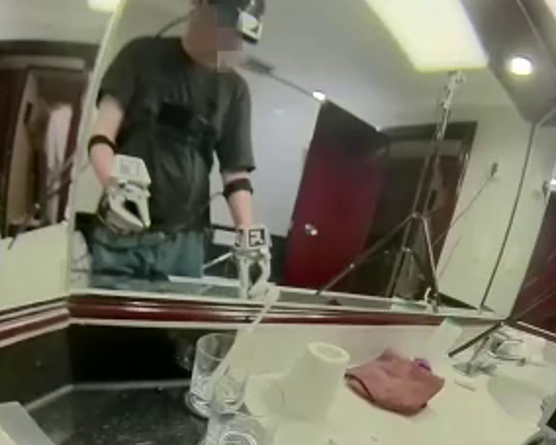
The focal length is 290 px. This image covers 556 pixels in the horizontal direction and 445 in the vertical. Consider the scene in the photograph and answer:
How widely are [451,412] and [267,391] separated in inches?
14.65

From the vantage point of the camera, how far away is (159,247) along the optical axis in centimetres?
95.8

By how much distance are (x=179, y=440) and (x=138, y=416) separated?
0.065 metres

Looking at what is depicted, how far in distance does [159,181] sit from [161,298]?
2.122ft

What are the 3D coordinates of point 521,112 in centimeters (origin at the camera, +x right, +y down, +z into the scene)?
(125.2, -65.9, 132.8)

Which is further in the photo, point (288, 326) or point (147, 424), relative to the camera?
point (288, 326)

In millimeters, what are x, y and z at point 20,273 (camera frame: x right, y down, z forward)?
(-270, 36, 255)

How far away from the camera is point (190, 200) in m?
0.998

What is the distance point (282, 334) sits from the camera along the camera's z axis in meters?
0.459

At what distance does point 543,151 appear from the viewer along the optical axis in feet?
4.223

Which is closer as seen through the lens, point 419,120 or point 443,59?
point 443,59

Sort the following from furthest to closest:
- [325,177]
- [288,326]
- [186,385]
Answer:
[325,177] → [288,326] → [186,385]

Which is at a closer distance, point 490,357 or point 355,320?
point 355,320

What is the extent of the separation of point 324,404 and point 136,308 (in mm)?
292

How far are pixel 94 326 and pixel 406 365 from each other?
548 millimetres

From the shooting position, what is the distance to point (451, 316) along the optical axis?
2.406ft

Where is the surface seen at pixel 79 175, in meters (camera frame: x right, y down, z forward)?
(-0.224, -0.064, 0.314)

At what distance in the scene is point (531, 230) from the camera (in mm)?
1256

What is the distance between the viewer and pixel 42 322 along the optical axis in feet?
0.888

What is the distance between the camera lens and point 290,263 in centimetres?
197.4

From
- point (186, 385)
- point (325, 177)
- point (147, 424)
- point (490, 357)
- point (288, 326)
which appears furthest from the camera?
point (325, 177)

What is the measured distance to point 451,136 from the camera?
1.814 m

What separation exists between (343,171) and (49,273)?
1.996 meters
